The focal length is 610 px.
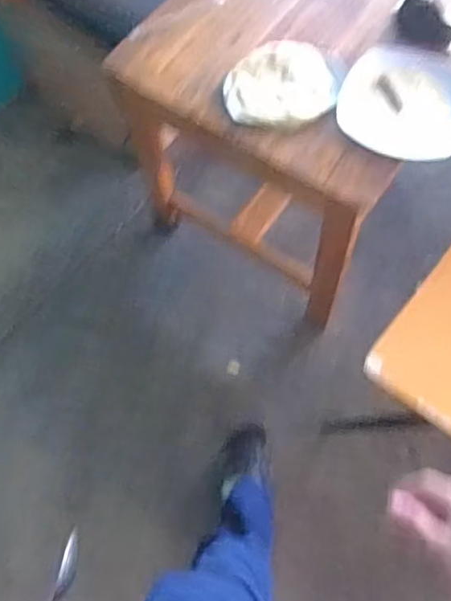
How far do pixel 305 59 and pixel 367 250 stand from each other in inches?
24.78

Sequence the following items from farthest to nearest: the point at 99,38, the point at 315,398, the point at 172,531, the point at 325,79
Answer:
1. the point at 99,38
2. the point at 315,398
3. the point at 172,531
4. the point at 325,79

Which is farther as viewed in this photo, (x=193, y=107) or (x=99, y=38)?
(x=99, y=38)

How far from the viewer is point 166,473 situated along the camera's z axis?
54.50 inches

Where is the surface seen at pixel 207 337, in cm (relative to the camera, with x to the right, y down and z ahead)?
(-4.6, 9.1, 155.0)

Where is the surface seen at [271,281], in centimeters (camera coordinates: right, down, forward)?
(12.0, -5.0, 158.5)

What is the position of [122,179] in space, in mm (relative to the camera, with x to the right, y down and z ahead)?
(-294, -347, 1736)

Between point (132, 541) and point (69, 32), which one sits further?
point (69, 32)

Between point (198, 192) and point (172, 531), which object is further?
point (198, 192)

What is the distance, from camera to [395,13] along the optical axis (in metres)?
1.17

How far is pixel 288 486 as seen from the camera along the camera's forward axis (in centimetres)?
143.5

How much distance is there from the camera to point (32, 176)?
1.82 meters

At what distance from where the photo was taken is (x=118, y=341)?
1570 millimetres

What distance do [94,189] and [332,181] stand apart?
3.079 feet

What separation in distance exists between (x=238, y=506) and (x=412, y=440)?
49.8 centimetres

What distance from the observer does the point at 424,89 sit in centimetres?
107.7

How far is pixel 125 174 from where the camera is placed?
173.3 centimetres

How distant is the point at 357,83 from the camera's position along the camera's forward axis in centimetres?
109.7

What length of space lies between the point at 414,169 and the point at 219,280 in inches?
26.75

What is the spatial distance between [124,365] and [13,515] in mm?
411

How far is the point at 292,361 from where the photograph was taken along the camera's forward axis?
1.52 m

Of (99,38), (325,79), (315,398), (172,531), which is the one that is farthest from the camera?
(99,38)

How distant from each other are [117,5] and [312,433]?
1226mm
